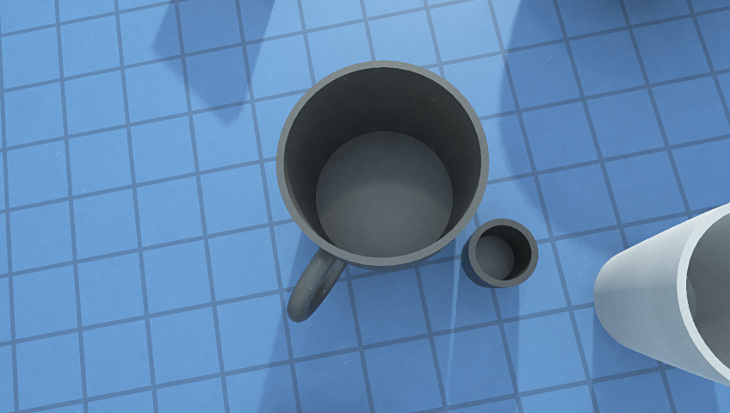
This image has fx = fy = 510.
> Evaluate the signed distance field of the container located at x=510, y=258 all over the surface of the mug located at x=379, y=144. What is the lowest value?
0.008 m
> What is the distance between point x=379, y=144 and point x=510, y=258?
0.105 m
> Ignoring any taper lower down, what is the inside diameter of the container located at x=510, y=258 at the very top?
0.029 m
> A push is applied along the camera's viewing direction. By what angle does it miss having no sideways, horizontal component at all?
11 deg
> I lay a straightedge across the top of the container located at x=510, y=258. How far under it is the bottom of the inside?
0.035 m
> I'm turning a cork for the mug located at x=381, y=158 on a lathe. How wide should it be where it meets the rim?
0.090 m
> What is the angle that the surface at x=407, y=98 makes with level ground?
88 deg
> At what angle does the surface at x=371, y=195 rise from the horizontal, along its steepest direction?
0 deg
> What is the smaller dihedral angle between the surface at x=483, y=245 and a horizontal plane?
0 deg
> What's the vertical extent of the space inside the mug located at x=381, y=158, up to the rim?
0.080 m
